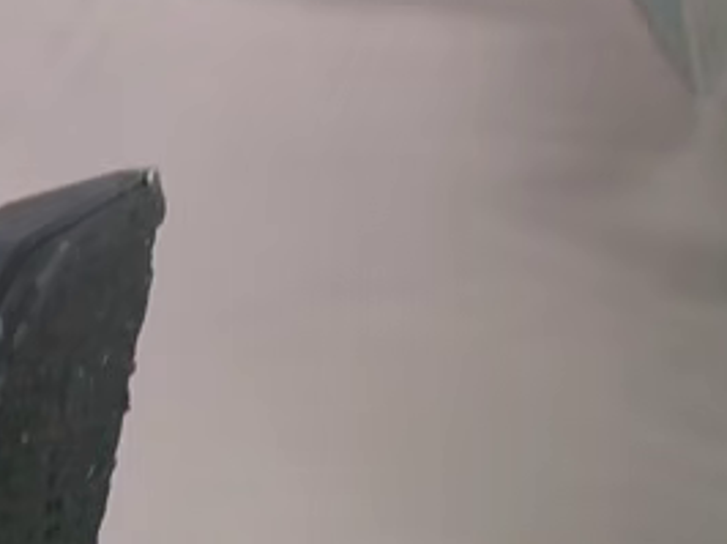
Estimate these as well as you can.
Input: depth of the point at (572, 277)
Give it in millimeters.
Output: approximately 173 millimeters
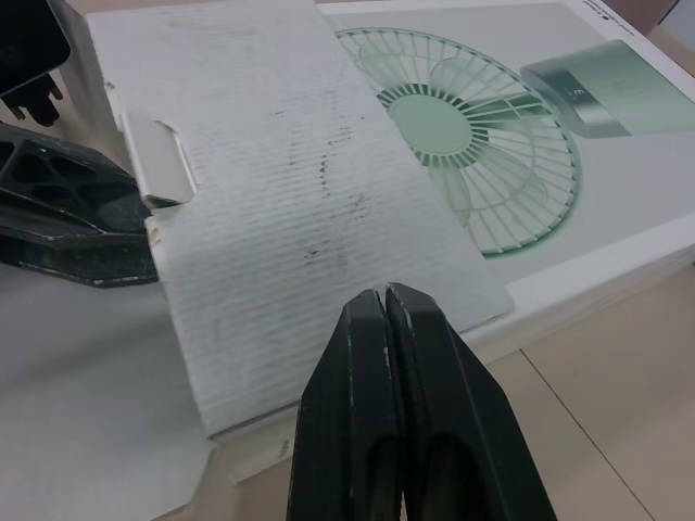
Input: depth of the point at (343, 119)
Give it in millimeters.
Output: approximately 132 millimeters
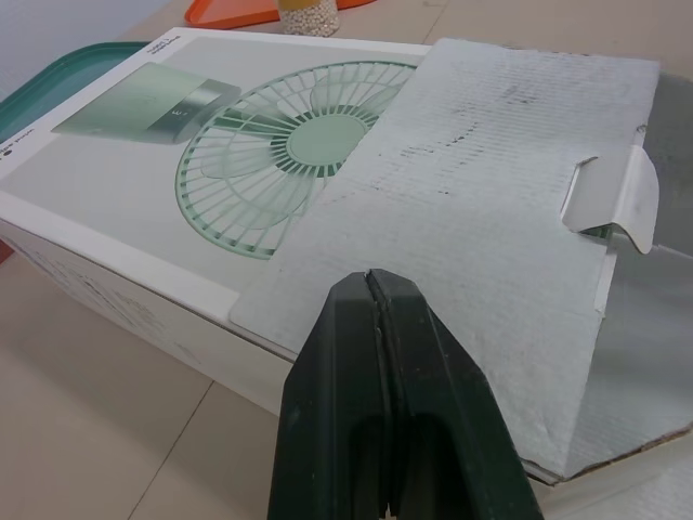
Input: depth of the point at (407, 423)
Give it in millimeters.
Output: approximately 60 millimeters
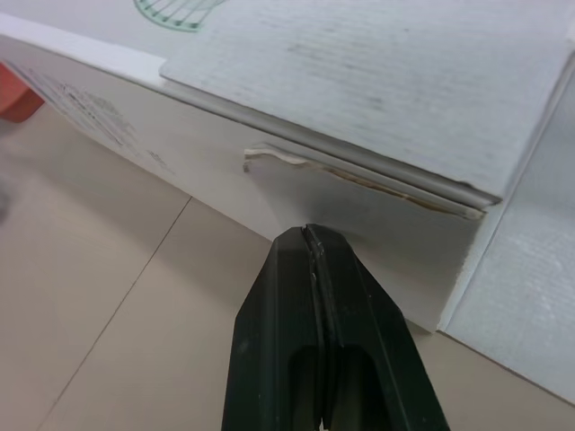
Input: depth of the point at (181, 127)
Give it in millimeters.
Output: approximately 98 millimeters
